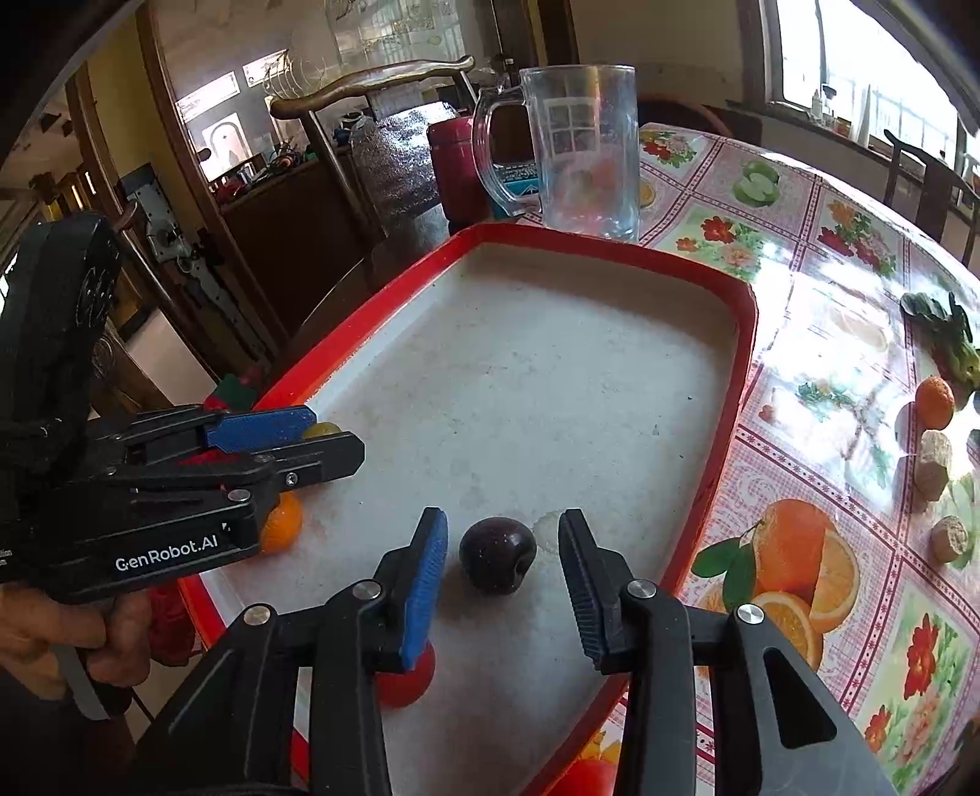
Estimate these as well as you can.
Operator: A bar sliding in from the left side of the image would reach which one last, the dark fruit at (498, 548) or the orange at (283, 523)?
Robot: the dark fruit
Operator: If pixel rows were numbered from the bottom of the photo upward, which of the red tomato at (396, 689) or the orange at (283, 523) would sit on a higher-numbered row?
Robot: the orange
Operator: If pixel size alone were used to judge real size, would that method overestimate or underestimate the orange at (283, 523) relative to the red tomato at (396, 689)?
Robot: underestimate
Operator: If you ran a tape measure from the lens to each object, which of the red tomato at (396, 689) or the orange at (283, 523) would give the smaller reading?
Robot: the red tomato
